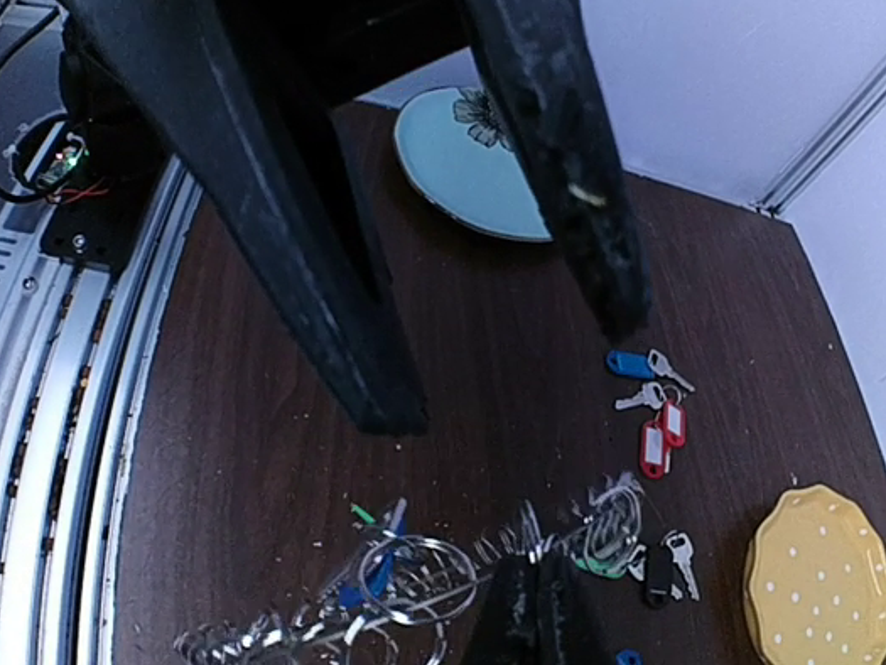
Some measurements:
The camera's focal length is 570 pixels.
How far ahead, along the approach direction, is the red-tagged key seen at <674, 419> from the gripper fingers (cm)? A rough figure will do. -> roughly 30 cm
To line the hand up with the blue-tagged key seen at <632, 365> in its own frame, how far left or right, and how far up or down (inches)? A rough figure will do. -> right: 3 in, down: 7 in
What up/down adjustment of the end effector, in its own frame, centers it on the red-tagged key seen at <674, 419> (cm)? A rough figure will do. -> down: 20 cm
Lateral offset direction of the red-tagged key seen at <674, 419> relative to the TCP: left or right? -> right
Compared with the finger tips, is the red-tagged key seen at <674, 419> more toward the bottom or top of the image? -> top
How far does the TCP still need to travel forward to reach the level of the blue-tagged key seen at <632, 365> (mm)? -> roughly 334 mm
